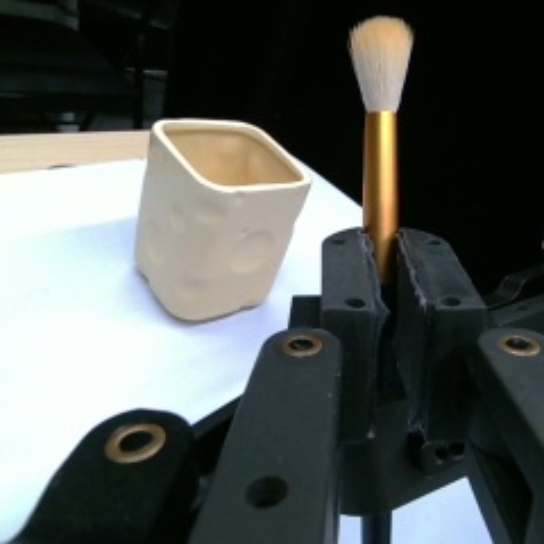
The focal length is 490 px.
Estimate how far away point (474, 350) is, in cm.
7.6
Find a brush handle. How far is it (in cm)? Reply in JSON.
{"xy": [379, 184], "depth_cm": 11.1}
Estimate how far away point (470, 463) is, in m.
0.081
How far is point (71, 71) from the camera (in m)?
1.070
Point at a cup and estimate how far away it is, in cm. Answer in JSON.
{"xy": [223, 166], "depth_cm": 34.8}
